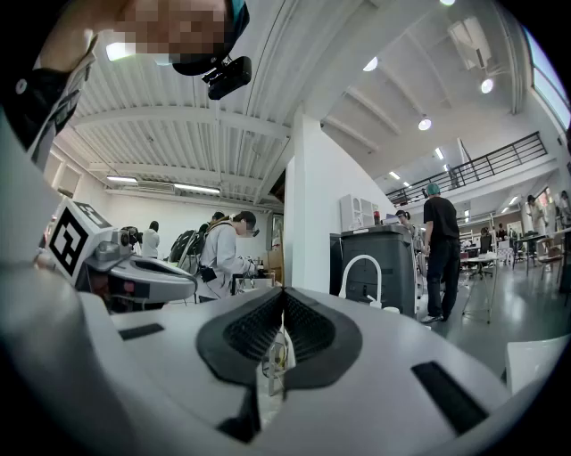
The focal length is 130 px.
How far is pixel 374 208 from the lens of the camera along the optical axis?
2.462 meters

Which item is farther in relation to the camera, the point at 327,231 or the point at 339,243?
the point at 339,243

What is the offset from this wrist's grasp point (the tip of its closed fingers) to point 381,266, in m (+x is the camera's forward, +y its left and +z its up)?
(0.702, -0.679, -0.258)

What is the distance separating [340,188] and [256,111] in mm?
1901

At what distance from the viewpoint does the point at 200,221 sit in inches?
142.63

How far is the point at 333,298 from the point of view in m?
0.089

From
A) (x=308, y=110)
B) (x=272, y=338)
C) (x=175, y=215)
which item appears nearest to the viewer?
(x=272, y=338)

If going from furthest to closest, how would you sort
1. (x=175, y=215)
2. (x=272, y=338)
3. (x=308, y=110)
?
(x=175, y=215), (x=308, y=110), (x=272, y=338)

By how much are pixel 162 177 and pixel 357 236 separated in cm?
441.9

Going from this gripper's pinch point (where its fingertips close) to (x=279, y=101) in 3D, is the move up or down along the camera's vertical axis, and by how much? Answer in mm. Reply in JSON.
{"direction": "up", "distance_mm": 1541}

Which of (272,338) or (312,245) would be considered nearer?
(272,338)

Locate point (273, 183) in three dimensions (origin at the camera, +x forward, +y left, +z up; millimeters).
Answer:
(2928, 274, 884)

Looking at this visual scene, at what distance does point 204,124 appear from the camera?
1.562 m

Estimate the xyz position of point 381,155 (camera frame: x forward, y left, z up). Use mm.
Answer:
(4673, -4054, 2857)

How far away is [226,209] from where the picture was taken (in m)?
3.977

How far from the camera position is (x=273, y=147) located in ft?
6.916

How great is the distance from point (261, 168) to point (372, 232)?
252.4 centimetres

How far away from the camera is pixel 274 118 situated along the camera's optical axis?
156.8cm

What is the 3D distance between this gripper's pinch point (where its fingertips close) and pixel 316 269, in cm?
93.8

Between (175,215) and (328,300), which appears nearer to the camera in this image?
(328,300)

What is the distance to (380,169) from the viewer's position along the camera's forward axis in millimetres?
4819

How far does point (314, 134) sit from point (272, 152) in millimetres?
1176

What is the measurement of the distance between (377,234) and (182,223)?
14.655ft

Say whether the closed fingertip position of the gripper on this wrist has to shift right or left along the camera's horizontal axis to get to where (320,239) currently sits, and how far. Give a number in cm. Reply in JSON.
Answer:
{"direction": "right", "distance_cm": 28.0}

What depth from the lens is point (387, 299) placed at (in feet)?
2.350

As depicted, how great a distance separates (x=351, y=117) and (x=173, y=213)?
6.620m

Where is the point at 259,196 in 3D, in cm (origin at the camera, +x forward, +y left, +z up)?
(369.1, 74.2, 73.5)
